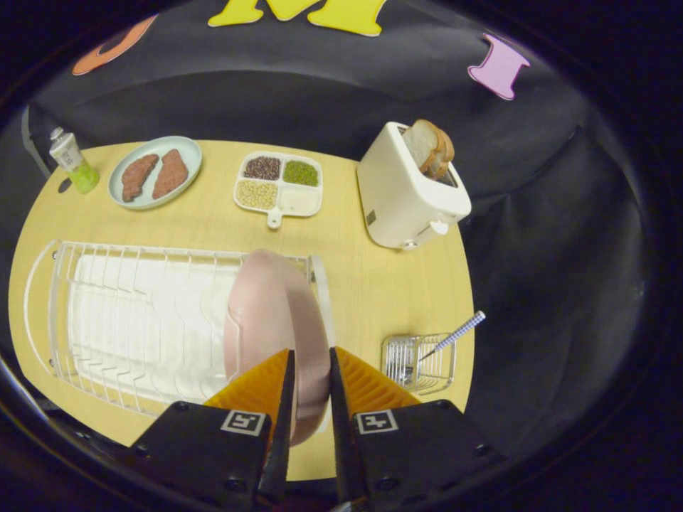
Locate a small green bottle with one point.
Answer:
[75, 162]

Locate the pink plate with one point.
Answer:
(271, 320)

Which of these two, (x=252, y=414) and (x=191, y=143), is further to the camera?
(x=191, y=143)

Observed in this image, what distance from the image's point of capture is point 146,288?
25.5 cm

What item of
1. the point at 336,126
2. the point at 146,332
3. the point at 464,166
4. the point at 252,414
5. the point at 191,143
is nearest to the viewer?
the point at 252,414

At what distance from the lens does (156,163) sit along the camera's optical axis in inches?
13.41

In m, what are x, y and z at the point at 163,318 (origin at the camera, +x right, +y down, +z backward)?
(-0.259, 0.107, -0.251)

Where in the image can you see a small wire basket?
[418,363]

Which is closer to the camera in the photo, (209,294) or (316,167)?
(209,294)

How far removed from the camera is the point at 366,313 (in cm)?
38.8

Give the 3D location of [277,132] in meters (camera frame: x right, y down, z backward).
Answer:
(-0.150, -0.360, -0.481)

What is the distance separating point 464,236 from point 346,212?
741 millimetres

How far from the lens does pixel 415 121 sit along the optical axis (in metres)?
0.46

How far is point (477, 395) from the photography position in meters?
0.58

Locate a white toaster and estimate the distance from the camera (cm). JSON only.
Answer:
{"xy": [408, 192], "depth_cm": 31.9}

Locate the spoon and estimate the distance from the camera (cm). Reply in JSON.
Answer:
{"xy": [452, 336], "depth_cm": 27.5}

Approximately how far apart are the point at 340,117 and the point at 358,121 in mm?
46

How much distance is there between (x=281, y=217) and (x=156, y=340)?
32.4 cm

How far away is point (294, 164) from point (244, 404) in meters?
0.50

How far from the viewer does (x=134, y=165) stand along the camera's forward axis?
0.31 m

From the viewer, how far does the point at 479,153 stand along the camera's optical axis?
0.55 metres

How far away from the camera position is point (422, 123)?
314mm

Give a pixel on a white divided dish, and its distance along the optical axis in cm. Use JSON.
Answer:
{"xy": [279, 187], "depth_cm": 42.0}
